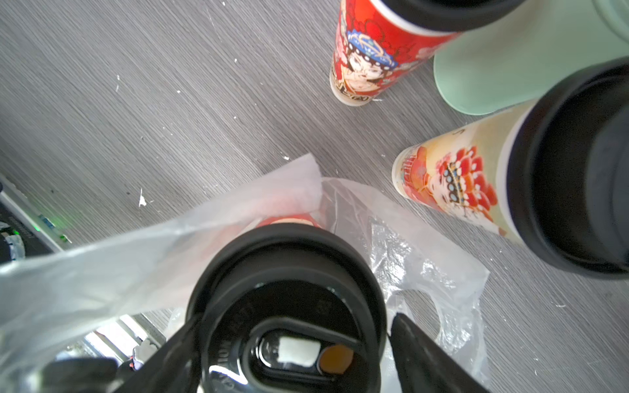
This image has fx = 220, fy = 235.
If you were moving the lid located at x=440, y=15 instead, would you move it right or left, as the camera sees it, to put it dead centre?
left

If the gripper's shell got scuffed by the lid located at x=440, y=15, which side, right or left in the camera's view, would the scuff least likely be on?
left

